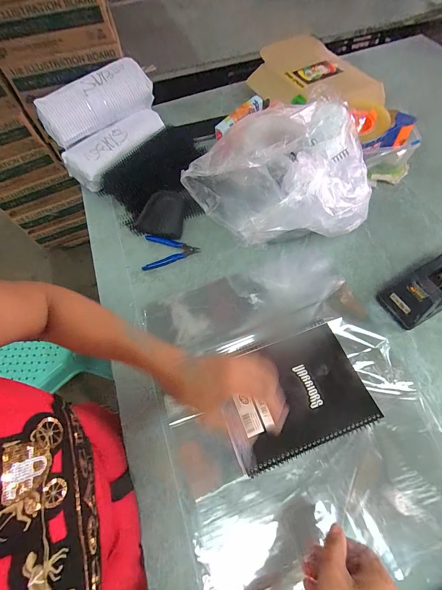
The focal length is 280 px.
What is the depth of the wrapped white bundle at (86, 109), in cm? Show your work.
Edges: (44, 128), (147, 76)
Real span ~ 28.1 cm
Span in the image = sqrt((147 - 44)**2 + (128 - 76)**2) = 115 px
Depth = focal length * real span / span in the image = 280 * 28.1 / 115 = 68.4 cm
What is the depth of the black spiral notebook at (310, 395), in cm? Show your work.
Edges: (231, 445), (365, 386)
Real span ~ 20.7 cm
Span in the image = sqrt((365 - 231)**2 + (445 - 386)**2) = 146 px
Depth = focal length * real span / span in the image = 280 * 20.7 / 146 = 39.7 cm
